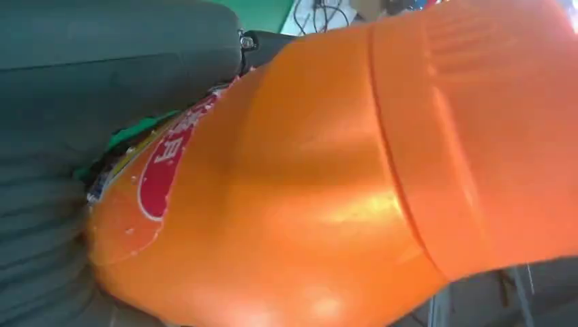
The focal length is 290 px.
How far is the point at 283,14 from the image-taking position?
69.1 cm

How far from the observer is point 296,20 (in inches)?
30.35

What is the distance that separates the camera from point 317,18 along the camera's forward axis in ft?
2.872

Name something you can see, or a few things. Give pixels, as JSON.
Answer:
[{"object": "bottle", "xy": [341, 171]}]
